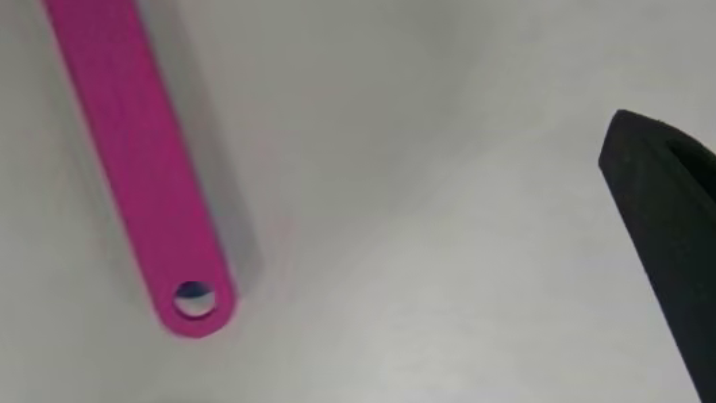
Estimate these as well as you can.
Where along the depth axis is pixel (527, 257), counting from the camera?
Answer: 220 mm
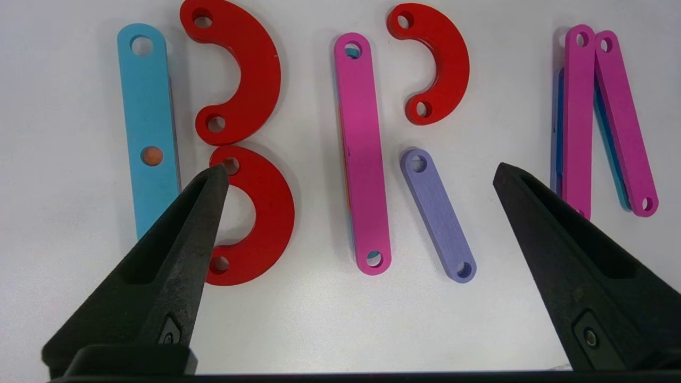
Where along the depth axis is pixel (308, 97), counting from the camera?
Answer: 188 mm
